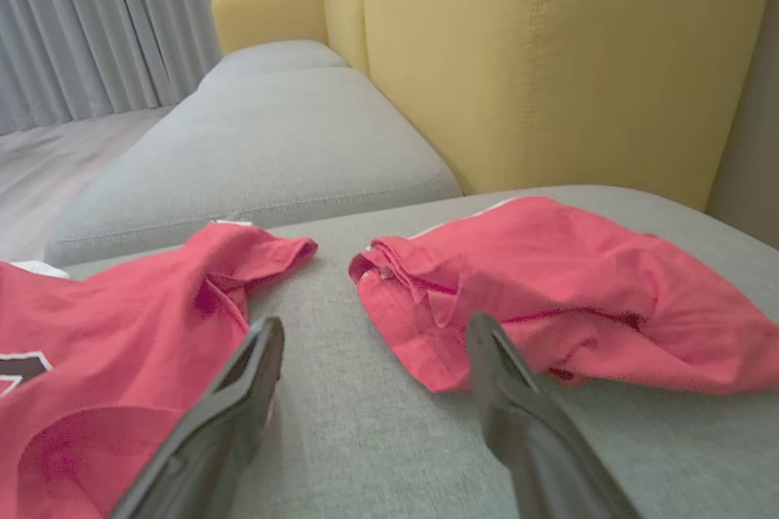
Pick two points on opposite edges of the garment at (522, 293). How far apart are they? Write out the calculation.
Actual span ~ 18.5 cm
Opposite edges: (358, 292), (745, 296)
Apparent span = sqrt((745 - 358)**2 + (296 - 292)**2) = 387 px
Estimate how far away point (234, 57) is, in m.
2.101
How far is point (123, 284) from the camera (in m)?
0.279
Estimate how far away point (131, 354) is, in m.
0.207
